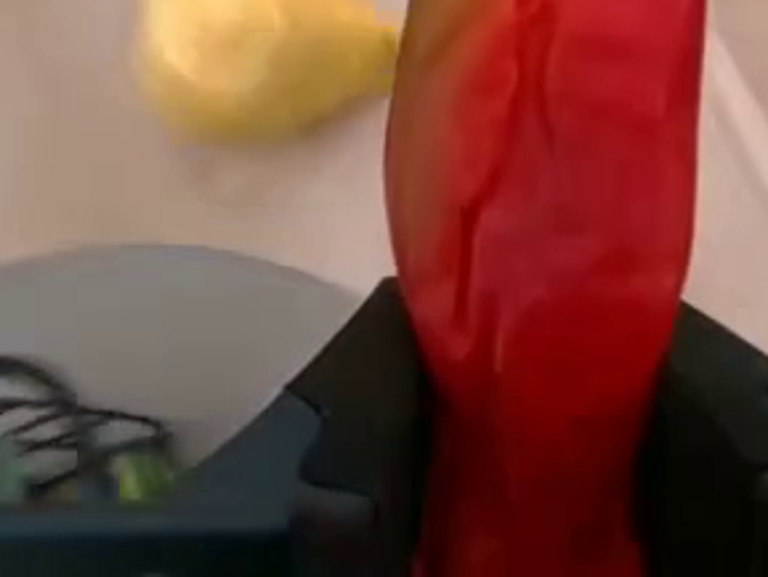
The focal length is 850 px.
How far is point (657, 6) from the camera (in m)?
0.073
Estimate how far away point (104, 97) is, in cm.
33.8
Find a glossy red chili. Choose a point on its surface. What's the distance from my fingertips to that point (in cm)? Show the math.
Where the fingertips would meet: pixel (484, 313), depth ≈ 10.9 cm
Glossy red chili: pixel (548, 91), depth ≈ 7.3 cm
Forward = object depth − fingertip depth = 7.3 − 10.9 = -3.6 cm
Right of the fingertips ≈ 0.2 cm
Down from the fingertips ≈ -2.5 cm
Distance = √(forward² + right² + down²) = √((-3.6)² + 0.2² + (-2.5)²) = 4.4 cm
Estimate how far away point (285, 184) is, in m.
0.324
